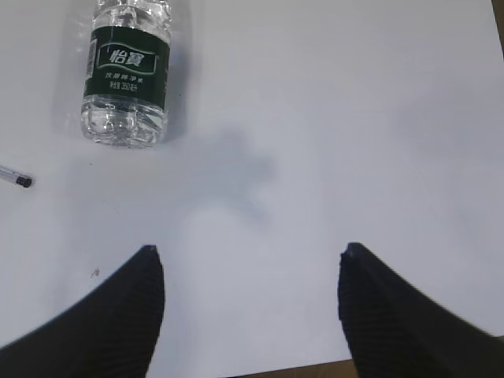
1. Let me know the depth of the pen near (8, 175). (in centimeters)
32.9cm
2. How far is the bottle near (124, 112) from me, looking through this camera in centimeters?
29.0cm
3. In which lateral direction, left or right, does the pen near (8, 175) sit relative to the gripper?
Left
4. Tell me the sideways distance I'd have to cover to line up with the bottle near (124, 112). (in centimeters)
Left: 9.0cm
